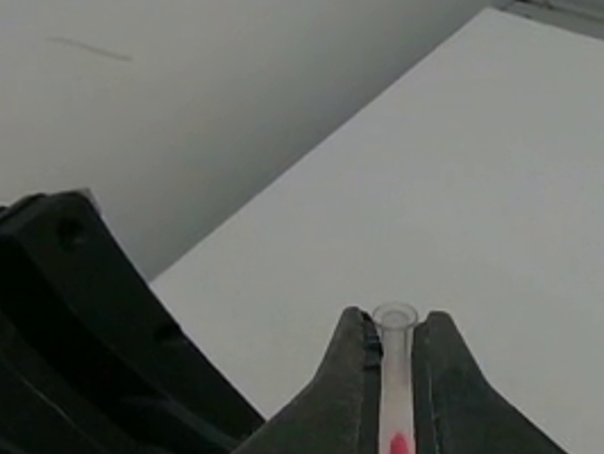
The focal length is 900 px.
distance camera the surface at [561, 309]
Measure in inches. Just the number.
23.8
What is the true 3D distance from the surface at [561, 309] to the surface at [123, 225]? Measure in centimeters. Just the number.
45.0
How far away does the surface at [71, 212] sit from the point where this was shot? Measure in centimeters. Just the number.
21.1
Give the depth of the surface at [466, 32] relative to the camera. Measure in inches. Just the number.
35.3
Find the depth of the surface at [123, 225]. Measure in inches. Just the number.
34.8
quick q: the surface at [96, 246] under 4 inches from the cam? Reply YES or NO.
NO.
